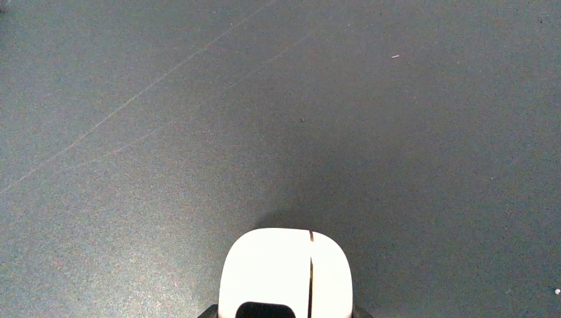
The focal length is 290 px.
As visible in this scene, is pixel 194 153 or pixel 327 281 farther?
pixel 194 153

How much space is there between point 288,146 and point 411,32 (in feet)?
0.229

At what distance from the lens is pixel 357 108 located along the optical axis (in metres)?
0.115

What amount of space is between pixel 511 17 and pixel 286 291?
0.461 feet

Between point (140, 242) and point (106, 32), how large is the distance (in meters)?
0.089

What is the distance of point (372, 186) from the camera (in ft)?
0.369

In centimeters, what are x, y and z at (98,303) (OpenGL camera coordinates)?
(-7.0, -5.6, -11.0)

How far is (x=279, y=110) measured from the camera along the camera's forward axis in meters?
0.116

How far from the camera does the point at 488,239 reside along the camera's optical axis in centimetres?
11.0

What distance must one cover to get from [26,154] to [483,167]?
0.606 ft

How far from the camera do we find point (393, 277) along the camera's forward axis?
0.109 m

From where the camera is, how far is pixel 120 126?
0.117 m

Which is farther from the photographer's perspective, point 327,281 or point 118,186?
point 118,186

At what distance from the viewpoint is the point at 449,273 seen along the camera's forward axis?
10.9 centimetres

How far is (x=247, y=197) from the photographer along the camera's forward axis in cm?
11.3

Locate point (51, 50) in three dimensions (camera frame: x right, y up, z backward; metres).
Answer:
(-0.096, 0.046, -0.120)

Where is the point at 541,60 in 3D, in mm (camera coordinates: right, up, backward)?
(108, 41, -116)

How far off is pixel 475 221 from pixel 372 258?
4.3cm

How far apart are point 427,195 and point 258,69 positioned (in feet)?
0.275

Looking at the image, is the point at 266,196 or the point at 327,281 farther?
the point at 266,196

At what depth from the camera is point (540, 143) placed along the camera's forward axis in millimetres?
113
